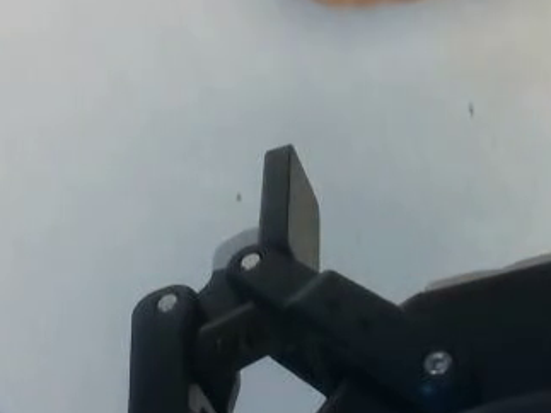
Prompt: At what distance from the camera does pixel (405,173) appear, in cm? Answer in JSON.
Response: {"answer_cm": 45}

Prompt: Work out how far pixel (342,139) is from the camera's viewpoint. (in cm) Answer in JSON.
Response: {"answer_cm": 45}

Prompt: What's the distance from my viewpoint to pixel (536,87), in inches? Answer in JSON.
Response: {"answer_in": 16}

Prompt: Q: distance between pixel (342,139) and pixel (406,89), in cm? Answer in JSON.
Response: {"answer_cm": 4}

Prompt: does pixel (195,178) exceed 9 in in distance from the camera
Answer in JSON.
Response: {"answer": true}

